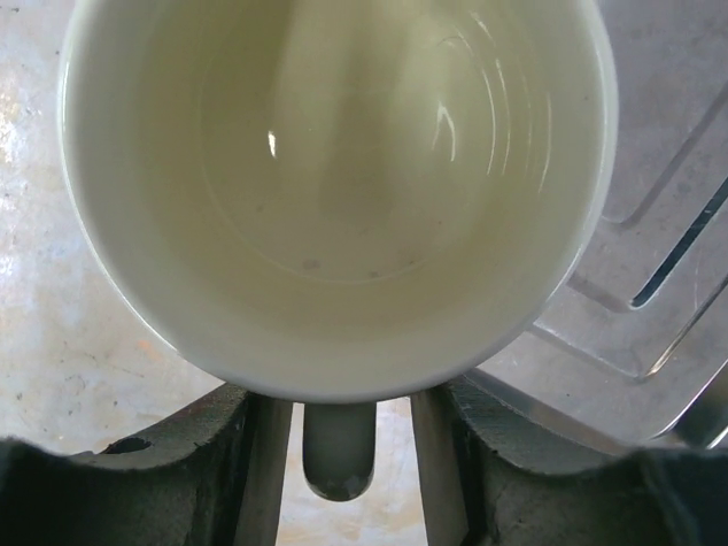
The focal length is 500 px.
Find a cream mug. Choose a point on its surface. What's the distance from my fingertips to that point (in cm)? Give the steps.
Where the fingertips would meet: pixel (352, 348), depth: about 14.9 cm
Cream mug: pixel (335, 155), depth: about 12.7 cm
Ahead = object depth - fingertip depth = 12.7 - 14.9 = -2.2 cm
Right of the fingertips: about -0.4 cm
Down from the fingertips: about -5.2 cm
Straight-line distance = sqrt(ahead^2 + right^2 + down^2) = sqrt((-2.2)^2 + (-0.4)^2 + (-5.2)^2) = 5.7 cm
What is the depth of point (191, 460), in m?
0.062
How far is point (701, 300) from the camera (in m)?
0.184
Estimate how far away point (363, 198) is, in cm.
12.7
